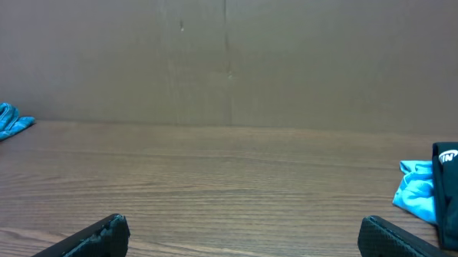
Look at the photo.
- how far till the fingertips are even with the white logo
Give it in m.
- 0.239m
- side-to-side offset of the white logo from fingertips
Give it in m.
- right 0.290m
